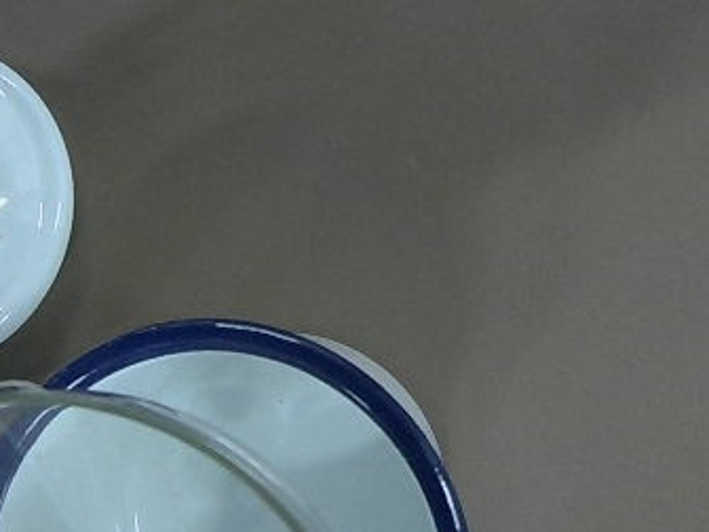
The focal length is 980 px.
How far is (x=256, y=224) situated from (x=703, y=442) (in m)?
0.149

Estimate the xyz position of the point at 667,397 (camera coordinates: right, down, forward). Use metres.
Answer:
(0.092, 0.039, 0.296)

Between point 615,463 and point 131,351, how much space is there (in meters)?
0.156

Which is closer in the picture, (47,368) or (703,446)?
(703,446)

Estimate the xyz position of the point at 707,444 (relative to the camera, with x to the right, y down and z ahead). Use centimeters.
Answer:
(10.3, 5.2, 29.5)

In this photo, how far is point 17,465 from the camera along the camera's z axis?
0.210 m

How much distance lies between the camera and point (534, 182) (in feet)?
0.990

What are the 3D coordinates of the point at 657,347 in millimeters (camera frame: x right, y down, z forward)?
(90, 24, 297)

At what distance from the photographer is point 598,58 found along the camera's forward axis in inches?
11.83

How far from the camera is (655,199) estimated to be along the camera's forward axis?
29.8 cm

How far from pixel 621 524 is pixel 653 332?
57 millimetres

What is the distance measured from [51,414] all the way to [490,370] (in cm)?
14.1

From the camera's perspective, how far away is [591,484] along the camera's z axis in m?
0.298

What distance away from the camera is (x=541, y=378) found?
0.985 ft

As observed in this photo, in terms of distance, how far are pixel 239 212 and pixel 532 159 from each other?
9.3cm

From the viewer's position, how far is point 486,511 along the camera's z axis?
30.1 cm

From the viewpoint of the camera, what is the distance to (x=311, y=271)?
309mm

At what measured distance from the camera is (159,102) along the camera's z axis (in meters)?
0.316

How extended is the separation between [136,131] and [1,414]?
0.132 m
